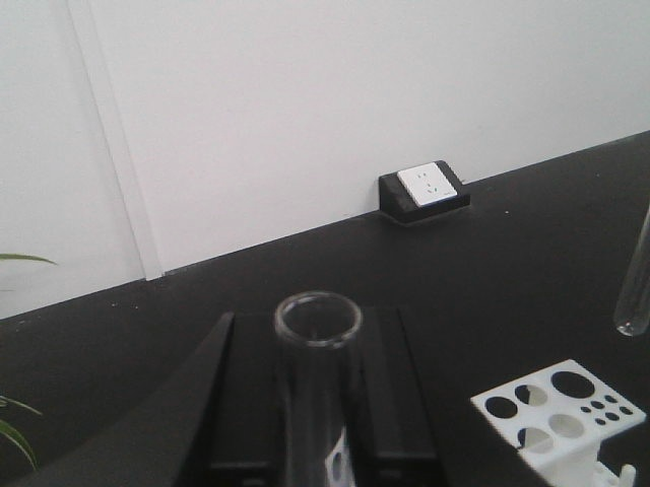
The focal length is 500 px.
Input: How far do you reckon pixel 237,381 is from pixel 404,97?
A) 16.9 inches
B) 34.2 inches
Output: B) 34.2 inches
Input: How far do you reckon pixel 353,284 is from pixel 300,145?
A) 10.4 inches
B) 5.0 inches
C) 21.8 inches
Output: A) 10.4 inches
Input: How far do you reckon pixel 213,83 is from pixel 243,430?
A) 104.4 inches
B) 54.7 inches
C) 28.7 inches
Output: C) 28.7 inches
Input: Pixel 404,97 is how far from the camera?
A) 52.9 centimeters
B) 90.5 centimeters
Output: B) 90.5 centimeters
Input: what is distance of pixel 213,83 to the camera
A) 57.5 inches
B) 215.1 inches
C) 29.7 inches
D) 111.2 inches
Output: C) 29.7 inches
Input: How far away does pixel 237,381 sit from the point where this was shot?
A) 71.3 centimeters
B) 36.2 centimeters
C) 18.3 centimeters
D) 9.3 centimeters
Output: D) 9.3 centimeters
